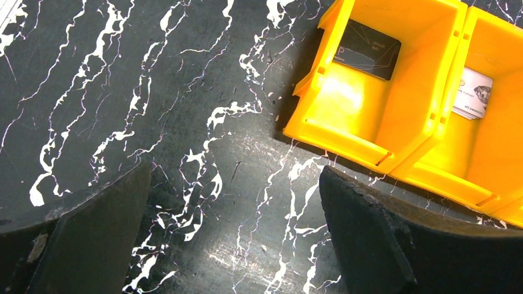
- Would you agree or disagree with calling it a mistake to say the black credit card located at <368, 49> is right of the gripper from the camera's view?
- Disagree.
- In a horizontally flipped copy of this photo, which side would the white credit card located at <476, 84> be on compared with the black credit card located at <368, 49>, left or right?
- Left.
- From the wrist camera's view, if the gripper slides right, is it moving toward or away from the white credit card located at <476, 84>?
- Toward.
